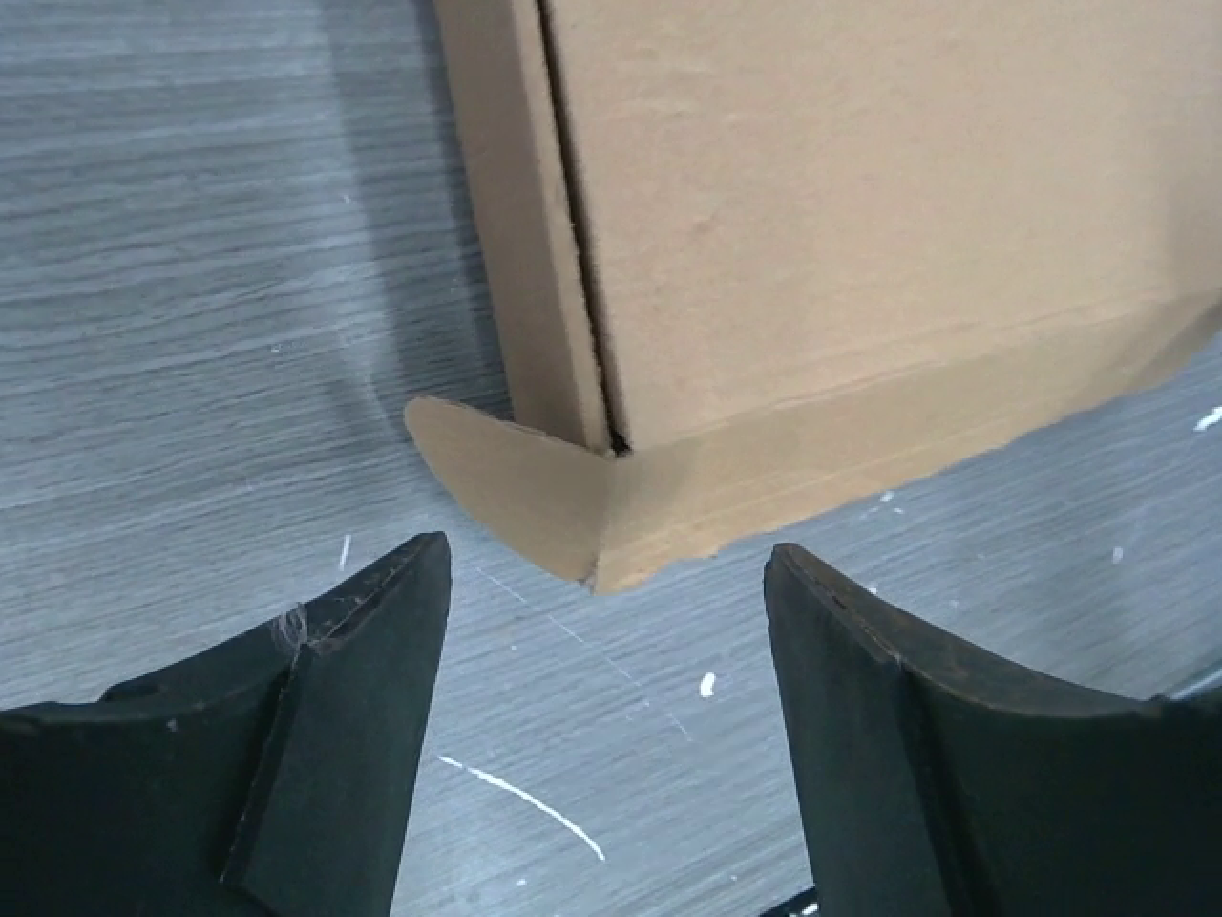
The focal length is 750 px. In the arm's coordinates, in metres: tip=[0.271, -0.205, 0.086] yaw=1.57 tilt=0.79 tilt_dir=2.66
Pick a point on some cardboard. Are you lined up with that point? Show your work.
Cardboard: at (816, 249)
Spot straight below the gripper: (535, 501)
Error right in the image ≈ 0.060 m
Error up in the image ≈ 0.061 m
Image right, in the arm's axes = (cos(yaw), sin(yaw)) = (cos(1.57), sin(1.57)) = (0.001, 1.000)
Image up, in the arm's axes = (-sin(yaw), cos(yaw)) = (-1.000, 0.001)
Move = error right * image right + error up * image up = 0.060 * (0.001, 1.000) + 0.061 * (-1.000, 0.001) = (-0.061, 0.060) m
New position = tip + move = (0.271, -0.205) + (-0.061, 0.060) = (0.210, -0.145) m
Distance to move = sqrt((-0.061)^2 + 0.060^2) = 0.086 m
Lined up (within 0.02 m)? 0.086 >= 0.02, so no
